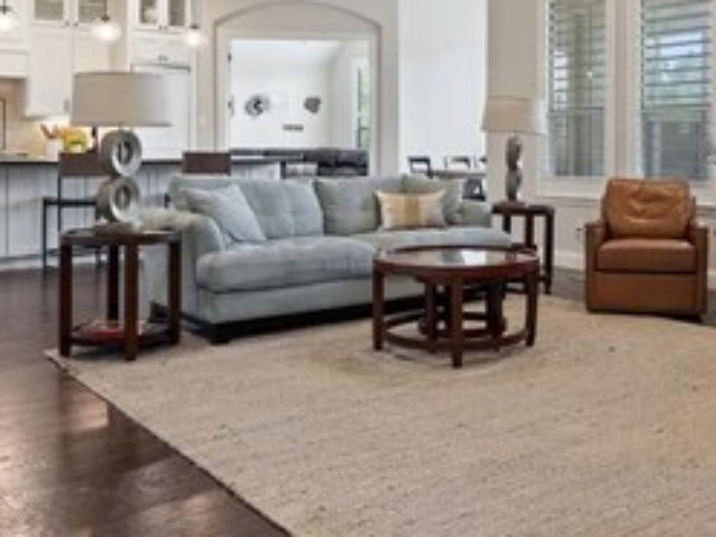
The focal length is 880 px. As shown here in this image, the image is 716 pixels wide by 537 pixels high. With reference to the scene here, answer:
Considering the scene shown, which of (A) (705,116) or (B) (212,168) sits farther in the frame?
(B) (212,168)

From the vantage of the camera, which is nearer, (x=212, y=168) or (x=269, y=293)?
(x=269, y=293)

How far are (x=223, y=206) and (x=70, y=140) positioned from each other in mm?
4711

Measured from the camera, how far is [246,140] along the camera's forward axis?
13.8m

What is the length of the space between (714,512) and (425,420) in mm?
1201

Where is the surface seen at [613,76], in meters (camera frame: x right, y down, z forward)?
(1.97, -1.47, 6.45)

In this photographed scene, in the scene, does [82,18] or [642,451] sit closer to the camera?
[642,451]

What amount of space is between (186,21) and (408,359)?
23.8 ft

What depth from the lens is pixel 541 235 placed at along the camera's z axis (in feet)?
24.3

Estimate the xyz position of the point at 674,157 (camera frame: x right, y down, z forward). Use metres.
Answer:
(2.31, -0.80, 6.12)

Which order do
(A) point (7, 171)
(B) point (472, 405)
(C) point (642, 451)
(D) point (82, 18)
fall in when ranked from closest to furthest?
(C) point (642, 451) → (B) point (472, 405) → (A) point (7, 171) → (D) point (82, 18)

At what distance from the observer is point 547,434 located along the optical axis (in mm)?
3160

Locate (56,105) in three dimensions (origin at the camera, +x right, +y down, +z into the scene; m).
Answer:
(-3.13, -1.80, 10.08)

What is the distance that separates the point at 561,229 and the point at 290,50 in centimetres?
766

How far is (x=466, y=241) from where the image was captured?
5532mm

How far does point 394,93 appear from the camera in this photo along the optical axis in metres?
10.6

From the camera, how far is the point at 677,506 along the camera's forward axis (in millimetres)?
2494

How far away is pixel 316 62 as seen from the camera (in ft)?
45.8

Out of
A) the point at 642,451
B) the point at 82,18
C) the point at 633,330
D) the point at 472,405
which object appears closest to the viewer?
the point at 642,451

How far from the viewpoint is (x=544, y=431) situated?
10.5 ft

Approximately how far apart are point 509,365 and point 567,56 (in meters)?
3.71

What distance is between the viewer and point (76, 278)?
7.27 m

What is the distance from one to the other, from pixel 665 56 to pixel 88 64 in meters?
6.64
